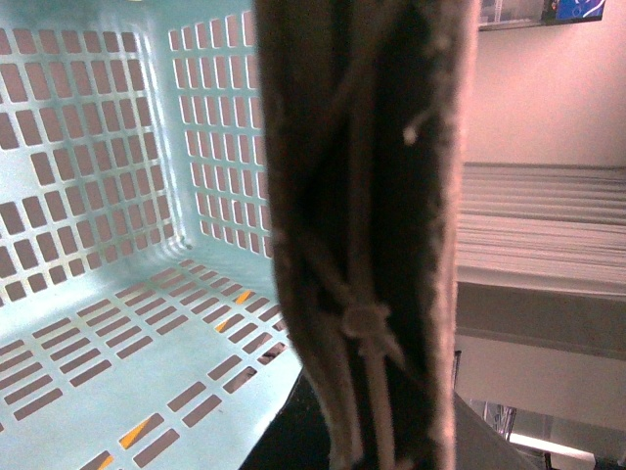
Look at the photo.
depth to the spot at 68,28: 25.3 centimeters
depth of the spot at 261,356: 26.0 centimeters
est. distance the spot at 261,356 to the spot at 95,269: 15.8 centimeters
